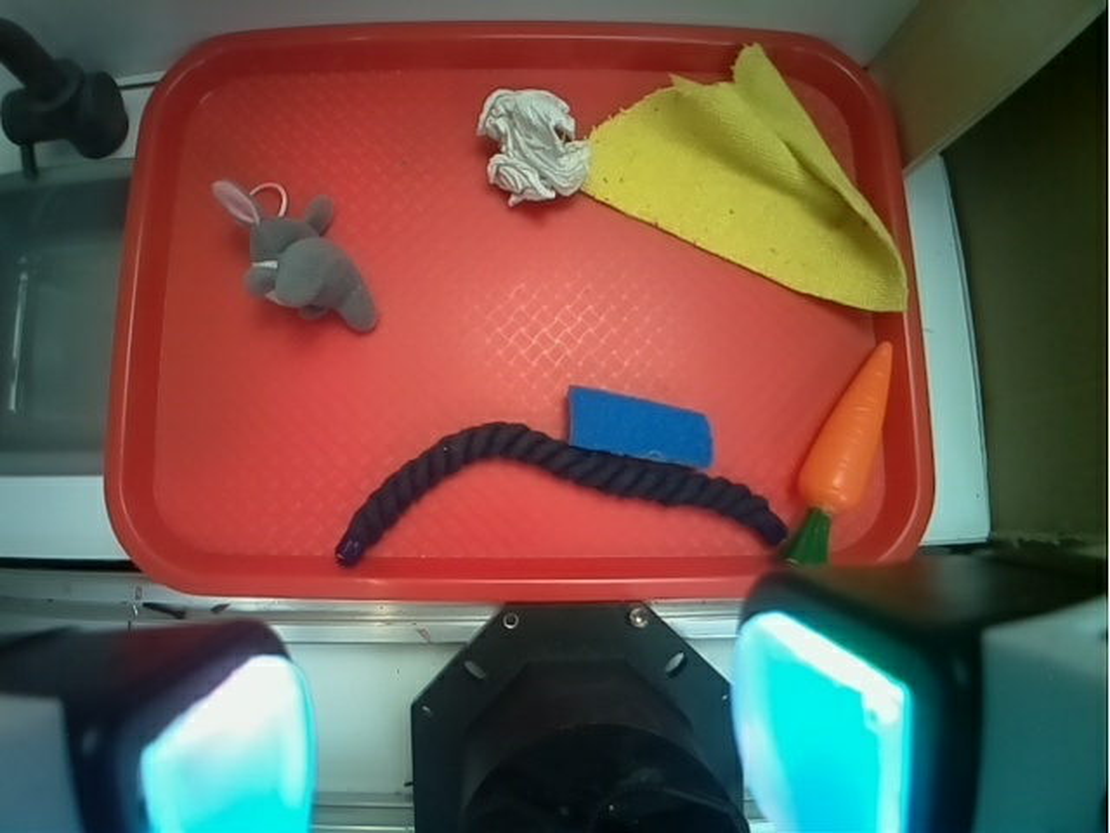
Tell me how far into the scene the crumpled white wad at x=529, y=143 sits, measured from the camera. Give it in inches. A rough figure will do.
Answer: It's about 11 inches away.
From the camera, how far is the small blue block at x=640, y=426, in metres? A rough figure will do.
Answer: That's 0.27 metres.
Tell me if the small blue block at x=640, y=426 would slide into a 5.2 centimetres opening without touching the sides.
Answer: yes
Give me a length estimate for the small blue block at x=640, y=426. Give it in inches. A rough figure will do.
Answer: It's about 3 inches long.
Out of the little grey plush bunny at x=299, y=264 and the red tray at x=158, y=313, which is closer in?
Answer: The little grey plush bunny is in front.
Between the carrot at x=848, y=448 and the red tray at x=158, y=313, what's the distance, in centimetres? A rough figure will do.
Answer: Roughly 36 centimetres.
